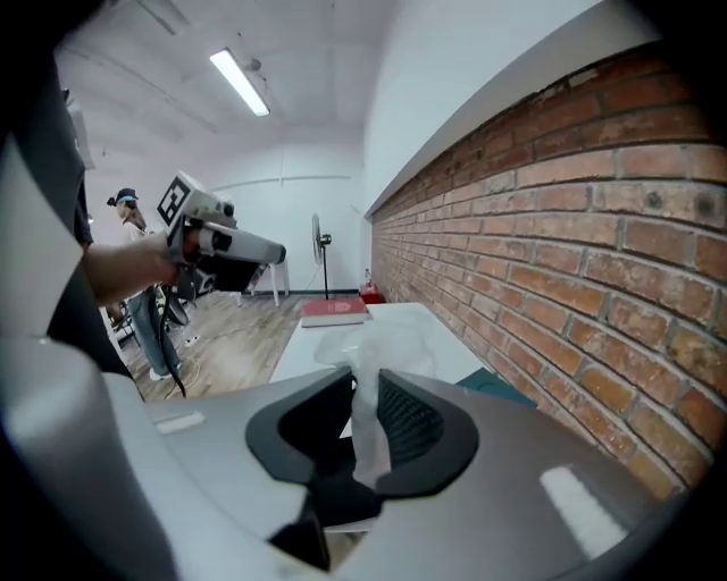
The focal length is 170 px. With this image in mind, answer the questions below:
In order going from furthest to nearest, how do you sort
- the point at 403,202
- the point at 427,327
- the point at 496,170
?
1. the point at 403,202
2. the point at 427,327
3. the point at 496,170

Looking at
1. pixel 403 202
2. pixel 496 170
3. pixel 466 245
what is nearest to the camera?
pixel 496 170

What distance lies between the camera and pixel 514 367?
0.327m

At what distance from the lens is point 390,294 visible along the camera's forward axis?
5.380 ft

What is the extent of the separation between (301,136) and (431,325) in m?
3.522

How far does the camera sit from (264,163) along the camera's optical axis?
93.27 inches

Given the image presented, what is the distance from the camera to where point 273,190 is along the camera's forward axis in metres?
2.552

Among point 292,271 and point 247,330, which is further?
point 292,271

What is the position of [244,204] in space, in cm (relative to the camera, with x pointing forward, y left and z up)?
(255.4, 224.5, 151.1)

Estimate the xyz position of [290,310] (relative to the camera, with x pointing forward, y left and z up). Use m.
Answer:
(2.530, 1.214, -0.357)

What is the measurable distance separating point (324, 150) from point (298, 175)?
0.626 metres

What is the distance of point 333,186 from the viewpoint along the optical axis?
8.755ft

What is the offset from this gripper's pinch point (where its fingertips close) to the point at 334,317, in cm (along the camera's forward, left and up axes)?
(55.2, 12.4, -6.3)

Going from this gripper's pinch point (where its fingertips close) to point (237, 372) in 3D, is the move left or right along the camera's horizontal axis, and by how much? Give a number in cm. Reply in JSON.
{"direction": "left", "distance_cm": 115.0}

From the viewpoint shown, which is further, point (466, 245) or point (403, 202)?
point (403, 202)

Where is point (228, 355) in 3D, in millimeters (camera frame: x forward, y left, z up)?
(1406, 1425, -700)

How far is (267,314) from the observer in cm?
233.7

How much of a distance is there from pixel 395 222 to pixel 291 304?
221.7cm

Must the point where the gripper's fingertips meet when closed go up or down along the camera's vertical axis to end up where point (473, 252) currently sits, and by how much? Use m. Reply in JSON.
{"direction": "up", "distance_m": 0.167}

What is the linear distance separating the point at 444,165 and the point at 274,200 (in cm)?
299.7

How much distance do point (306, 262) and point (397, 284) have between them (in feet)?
7.128

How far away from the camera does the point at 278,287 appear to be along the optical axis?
308.3 centimetres

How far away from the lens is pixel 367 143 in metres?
1.921

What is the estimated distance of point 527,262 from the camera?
30.5cm

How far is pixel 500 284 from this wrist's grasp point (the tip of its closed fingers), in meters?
0.464

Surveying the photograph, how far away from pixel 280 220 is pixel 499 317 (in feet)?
10.772

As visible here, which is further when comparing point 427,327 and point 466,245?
point 427,327
